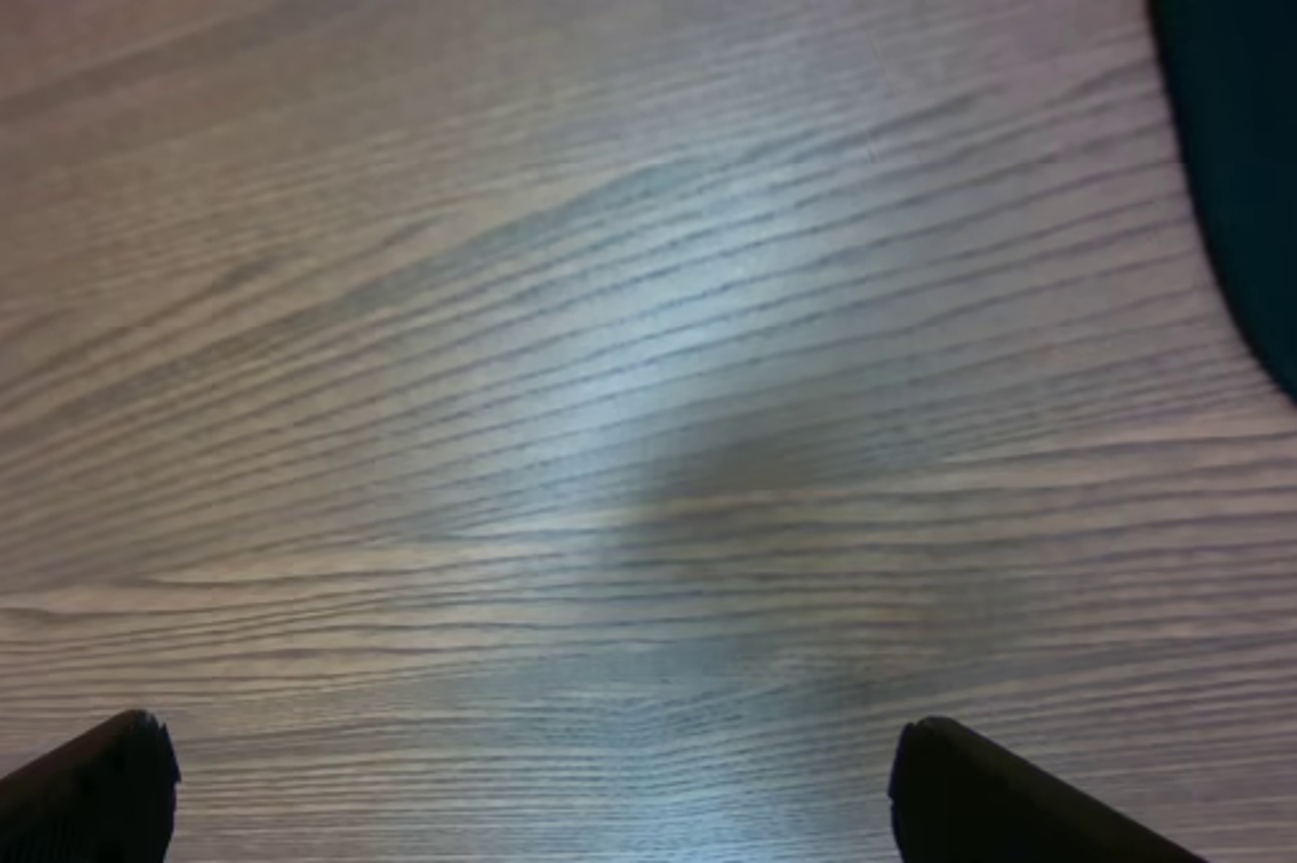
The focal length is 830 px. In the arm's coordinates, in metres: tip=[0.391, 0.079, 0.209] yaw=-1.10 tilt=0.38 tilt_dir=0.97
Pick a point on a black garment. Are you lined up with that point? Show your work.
Black garment: at (1257, 52)
Where the gripper would land: (644, 498)
Gap right in the image ≈ 0.182 m
Gap up in the image ≈ 0.143 m
Image right, in the arm's axes = (cos(yaw), sin(yaw)) = (cos(-1.10), sin(-1.10)) = (0.454, -0.891)
Image up, in the arm's axes = (-sin(yaw), cos(yaw)) = (0.891, 0.454)
Move = gap right × image right + gap up × image up = 0.182 × (0.454, -0.891) + 0.143 × (0.891, 0.454) = (0.210, -0.097) m
New position = tip + move = (0.391, 0.079) + (0.210, -0.097) = (0.601, -0.018) m
Distance to move = √(0.210² + (-0.097)²) = 0.231 m
Lined up (within 0.02 m)? 0.231 ≥ 0.02, so no
